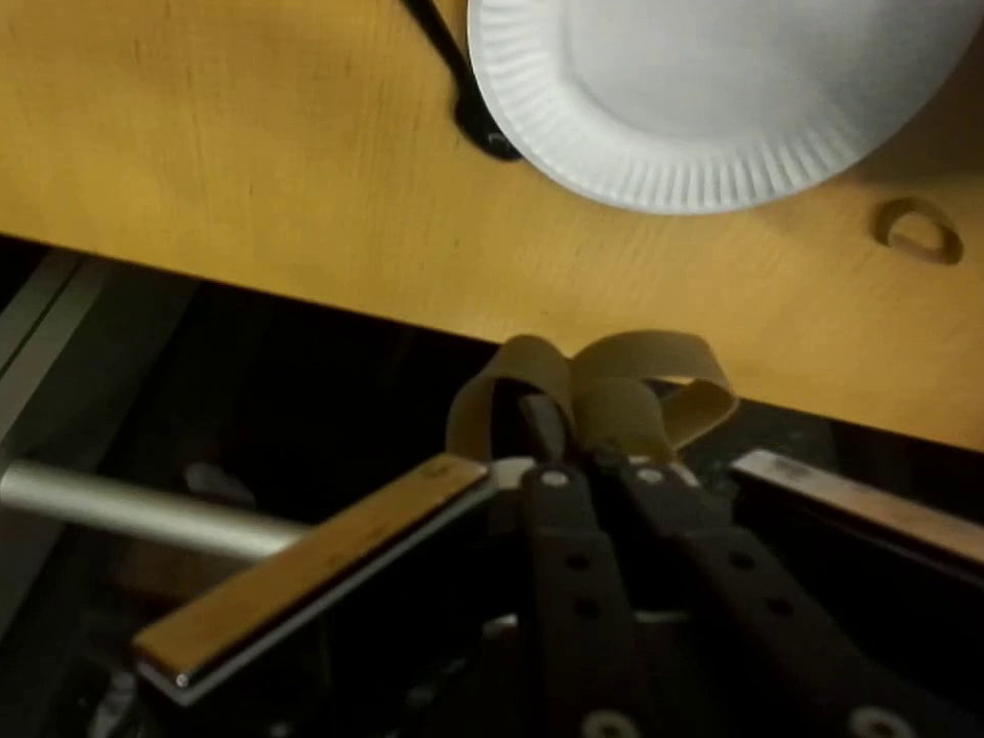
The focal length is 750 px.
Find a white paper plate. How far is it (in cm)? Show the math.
Pixel: (691, 106)
Endpoints: (488, 106), (921, 106)
Size in pixels = 921 − 488 = 433 px
Real size ≈ 21.0 cm
Distance from the camera = focal length × real size ÷ size in pixels = 750 × 21.0 ÷ 433 = 36.4 cm
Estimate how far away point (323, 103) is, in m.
0.440
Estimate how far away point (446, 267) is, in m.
0.522
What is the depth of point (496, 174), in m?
0.455
